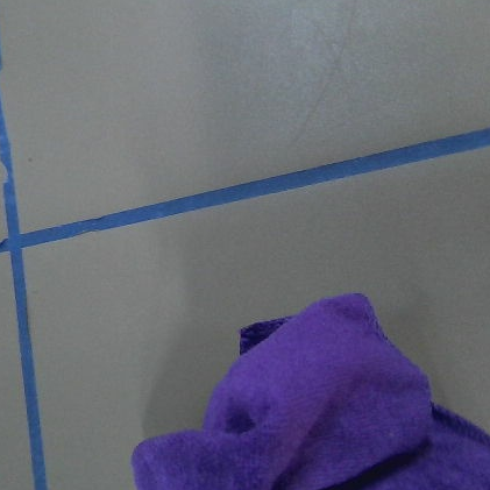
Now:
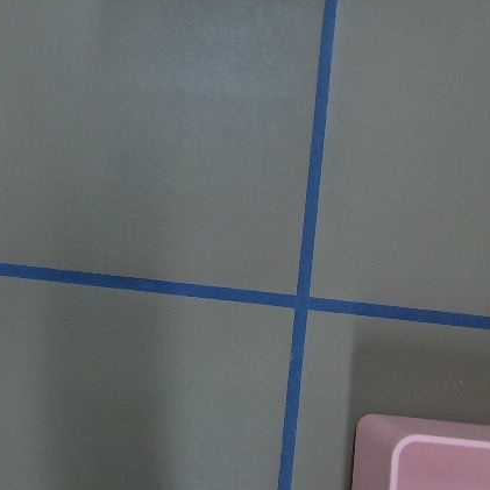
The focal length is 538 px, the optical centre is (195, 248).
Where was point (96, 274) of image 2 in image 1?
[354, 159]
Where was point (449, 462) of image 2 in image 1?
out of view
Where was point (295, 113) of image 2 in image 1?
out of view
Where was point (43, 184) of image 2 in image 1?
[254, 79]
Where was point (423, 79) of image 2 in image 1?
out of view
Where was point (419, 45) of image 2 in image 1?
out of view
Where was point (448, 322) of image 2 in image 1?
out of view
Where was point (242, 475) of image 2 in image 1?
out of view
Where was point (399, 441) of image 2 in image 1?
out of view
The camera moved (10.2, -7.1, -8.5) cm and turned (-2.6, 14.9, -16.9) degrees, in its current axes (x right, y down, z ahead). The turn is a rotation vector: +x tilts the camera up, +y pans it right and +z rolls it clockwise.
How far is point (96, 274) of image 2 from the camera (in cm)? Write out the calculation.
Match in image 1: (354, 159)
Lens distortion: small
Corrected for the turn = (354, 159) rotated by (2.6, -14.9, 16.9) degrees = (234, 167)
Parallax in x = 234 - 96 = 138 px
Pixels from centre = 234 - 195 = 39 px
Depth = (focal length · move right - pixels from centre · move ahead) / parallax = (538 · 10.2 - 39 · (-8.5)) / 138 = (5487.6 - (-331.5)) / 138 = 5819.1 / 138 = 42.2 cm
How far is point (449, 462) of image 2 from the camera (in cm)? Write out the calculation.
Match in image 1: out of view, so can't triangulate
Depth by eye ≈ 40.6 cm
